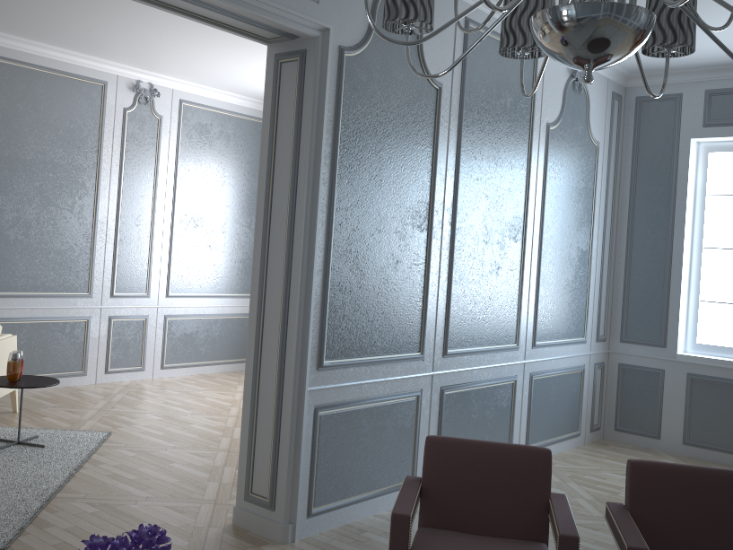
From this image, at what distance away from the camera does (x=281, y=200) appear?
138 inches

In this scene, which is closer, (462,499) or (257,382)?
(462,499)

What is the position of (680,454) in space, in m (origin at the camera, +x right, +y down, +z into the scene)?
(2.22, 1.27, 5.75)

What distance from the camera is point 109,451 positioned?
4.70 metres

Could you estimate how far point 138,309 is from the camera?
7.08 m

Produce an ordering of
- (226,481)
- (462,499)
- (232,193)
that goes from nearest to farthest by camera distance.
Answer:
(462,499) → (226,481) → (232,193)

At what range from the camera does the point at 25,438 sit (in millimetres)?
4812

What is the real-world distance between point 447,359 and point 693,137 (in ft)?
9.03

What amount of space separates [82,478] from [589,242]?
3664 mm

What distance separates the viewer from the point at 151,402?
620cm

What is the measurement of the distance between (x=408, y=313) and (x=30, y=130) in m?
3.80

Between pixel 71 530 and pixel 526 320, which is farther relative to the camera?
pixel 526 320

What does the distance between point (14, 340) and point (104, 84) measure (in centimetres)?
239

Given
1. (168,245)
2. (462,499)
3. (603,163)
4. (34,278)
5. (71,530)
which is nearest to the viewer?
(462,499)

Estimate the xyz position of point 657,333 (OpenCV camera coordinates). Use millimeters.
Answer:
(2111, 421, 5868)

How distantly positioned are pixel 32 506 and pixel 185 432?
171 centimetres

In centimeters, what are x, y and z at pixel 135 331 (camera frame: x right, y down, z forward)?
(-207, 50, 707)

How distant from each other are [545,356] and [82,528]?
307 cm

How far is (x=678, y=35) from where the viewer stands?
5.96 feet

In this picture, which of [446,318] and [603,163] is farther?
[603,163]

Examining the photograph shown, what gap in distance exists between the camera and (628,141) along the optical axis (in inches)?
237

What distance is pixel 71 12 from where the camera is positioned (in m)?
5.19

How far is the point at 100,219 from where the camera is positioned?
670cm
